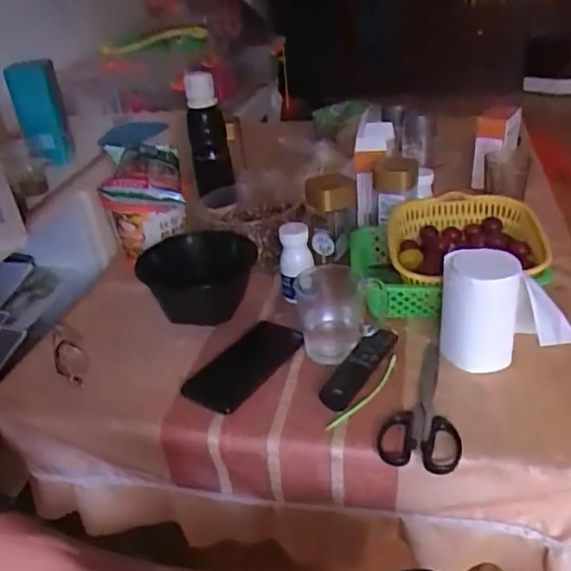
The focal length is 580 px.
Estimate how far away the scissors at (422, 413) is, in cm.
64.1
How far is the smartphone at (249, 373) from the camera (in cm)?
71.9
